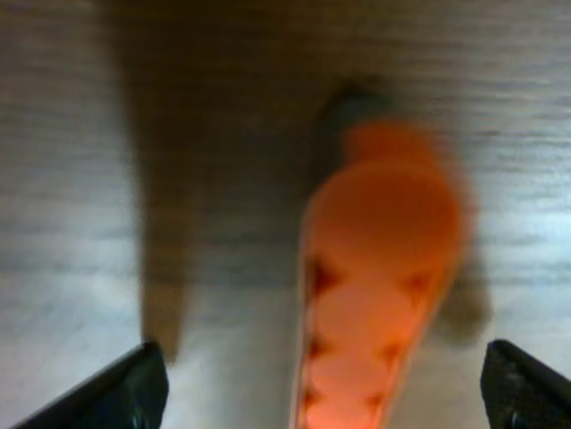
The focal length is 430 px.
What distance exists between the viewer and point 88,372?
0.10 meters

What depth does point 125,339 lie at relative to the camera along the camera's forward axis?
0.10 metres

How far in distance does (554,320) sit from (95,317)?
98 mm

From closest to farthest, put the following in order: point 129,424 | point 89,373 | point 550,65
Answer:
point 550,65 < point 129,424 < point 89,373

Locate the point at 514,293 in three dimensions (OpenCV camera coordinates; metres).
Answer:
(0.047, 0.016, 0.085)

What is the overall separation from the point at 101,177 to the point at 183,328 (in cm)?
3.8

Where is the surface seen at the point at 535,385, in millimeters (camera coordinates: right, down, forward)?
(42, 29, 69)

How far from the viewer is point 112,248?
8.2cm

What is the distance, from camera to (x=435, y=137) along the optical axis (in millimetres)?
65

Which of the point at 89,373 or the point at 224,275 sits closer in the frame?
the point at 224,275

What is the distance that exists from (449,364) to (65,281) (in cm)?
8.5

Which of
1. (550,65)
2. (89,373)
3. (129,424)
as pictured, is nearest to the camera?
(550,65)

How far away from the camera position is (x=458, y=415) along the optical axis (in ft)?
0.37

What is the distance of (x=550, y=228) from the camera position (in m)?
0.07

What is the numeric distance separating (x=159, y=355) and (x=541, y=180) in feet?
0.27

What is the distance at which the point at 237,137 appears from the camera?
0.07m

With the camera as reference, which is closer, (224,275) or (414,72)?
(414,72)

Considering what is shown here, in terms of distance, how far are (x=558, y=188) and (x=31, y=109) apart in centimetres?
8.4

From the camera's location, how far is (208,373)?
0.10 meters

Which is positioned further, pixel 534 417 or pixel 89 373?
pixel 89 373

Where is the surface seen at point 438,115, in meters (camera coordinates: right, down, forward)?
(0.023, -0.015, 0.063)

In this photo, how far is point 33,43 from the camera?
0.197 feet

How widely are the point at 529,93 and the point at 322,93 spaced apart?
30mm
